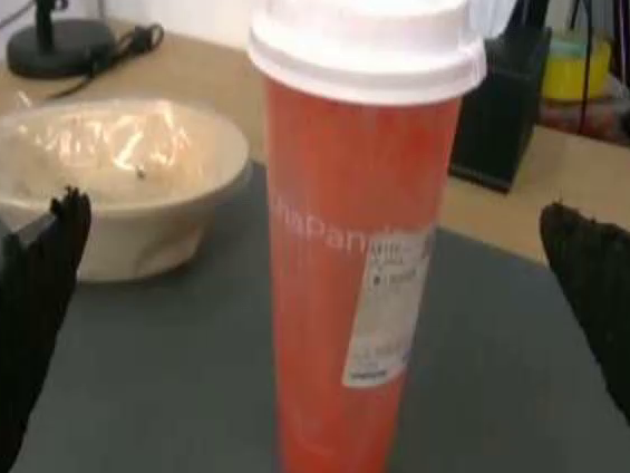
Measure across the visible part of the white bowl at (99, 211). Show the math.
True size ≈ 13.3 cm
Endpoints: (99, 102), (99, 280)
Apparent size = 280 - 102 = 178 px
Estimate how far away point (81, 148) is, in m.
0.450
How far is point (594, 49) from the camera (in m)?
0.830
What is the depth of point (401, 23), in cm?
18.1
